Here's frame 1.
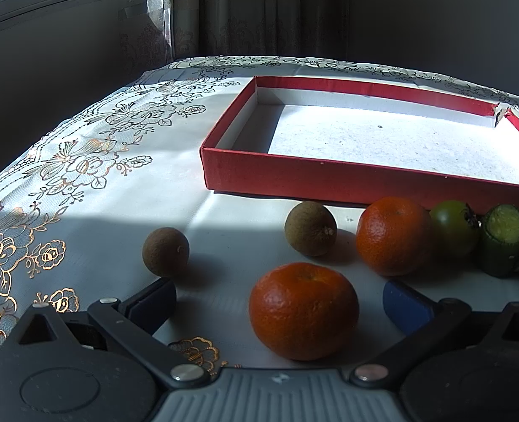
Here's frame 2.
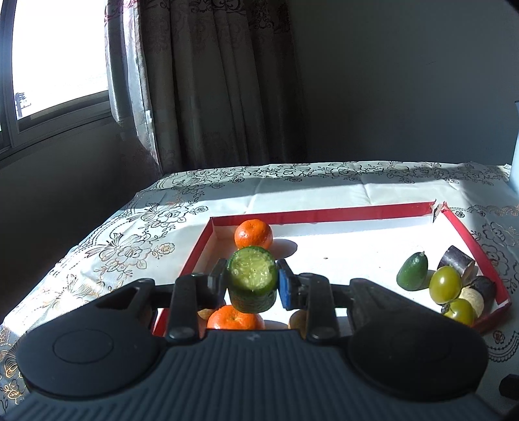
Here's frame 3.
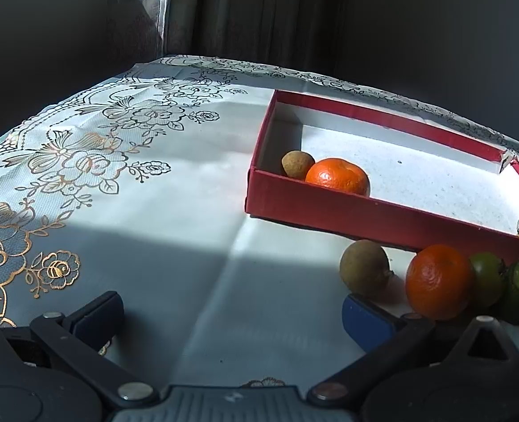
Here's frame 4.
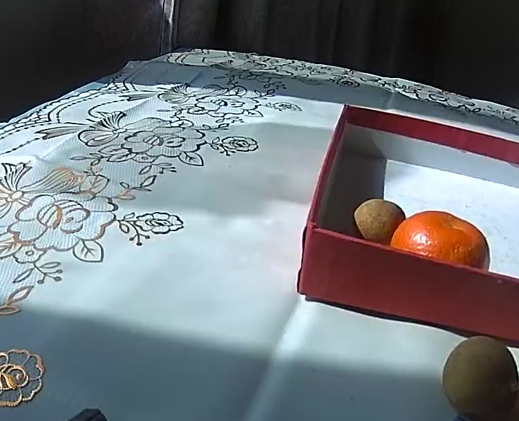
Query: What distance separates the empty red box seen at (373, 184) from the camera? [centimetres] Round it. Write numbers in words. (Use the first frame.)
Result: nineteen centimetres
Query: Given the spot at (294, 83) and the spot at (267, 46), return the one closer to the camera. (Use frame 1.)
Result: the spot at (294, 83)
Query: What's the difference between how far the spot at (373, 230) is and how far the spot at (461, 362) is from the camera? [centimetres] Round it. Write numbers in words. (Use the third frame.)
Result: fifteen centimetres
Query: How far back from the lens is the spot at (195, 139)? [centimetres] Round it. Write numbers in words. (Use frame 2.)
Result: sixty-eight centimetres
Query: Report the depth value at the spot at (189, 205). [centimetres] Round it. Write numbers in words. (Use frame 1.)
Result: twenty-two centimetres
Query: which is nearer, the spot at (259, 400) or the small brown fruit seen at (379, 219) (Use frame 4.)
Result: the spot at (259, 400)
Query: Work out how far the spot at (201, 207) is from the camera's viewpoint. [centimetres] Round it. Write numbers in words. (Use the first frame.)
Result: twenty-two centimetres
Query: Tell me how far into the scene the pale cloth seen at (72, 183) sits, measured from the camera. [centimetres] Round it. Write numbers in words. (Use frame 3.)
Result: twenty-three centimetres
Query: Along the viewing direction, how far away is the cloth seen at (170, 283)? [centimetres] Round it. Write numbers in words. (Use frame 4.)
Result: twenty-two centimetres
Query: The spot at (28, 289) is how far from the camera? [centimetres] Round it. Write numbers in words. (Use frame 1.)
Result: fifteen centimetres
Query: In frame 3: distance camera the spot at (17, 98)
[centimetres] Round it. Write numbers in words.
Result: fifty-six centimetres
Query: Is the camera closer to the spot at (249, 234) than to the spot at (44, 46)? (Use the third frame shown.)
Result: yes
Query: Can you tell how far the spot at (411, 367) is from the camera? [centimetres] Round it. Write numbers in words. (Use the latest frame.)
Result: nineteen centimetres
